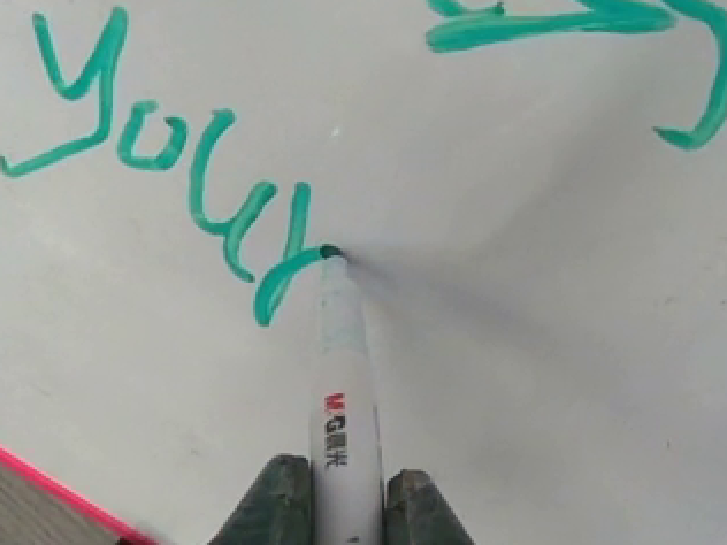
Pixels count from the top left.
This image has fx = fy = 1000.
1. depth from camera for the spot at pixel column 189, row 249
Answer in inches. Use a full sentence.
The spot at pixel column 189, row 249 sits 7.8 in from the camera.
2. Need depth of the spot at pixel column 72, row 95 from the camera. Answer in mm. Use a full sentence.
Measured from the camera, the spot at pixel column 72, row 95 is 185 mm away.
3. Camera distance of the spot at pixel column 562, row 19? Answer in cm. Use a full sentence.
In camera coordinates, the spot at pixel column 562, row 19 has a depth of 14.1 cm.
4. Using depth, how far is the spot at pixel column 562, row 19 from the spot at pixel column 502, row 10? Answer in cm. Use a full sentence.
The direct distance between the spot at pixel column 562, row 19 and the spot at pixel column 502, row 10 works out to 0.9 cm.
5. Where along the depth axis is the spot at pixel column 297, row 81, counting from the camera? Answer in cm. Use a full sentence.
From where the picture was taken, the spot at pixel column 297, row 81 is about 16.4 cm away.
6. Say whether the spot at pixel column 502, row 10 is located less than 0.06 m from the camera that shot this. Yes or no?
no
